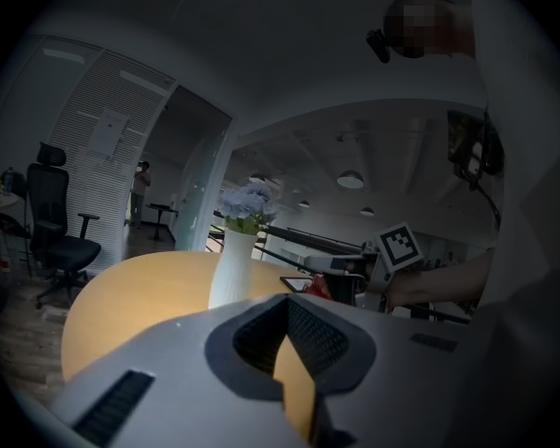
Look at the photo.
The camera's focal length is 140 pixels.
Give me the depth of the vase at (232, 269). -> 0.9 feet
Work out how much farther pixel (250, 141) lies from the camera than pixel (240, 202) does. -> 5.4 feet
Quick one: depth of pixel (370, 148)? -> 10.1 feet
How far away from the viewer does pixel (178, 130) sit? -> 9.4 feet
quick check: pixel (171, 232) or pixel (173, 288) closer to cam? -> Pixel (173, 288)
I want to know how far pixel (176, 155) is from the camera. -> 10.1 feet
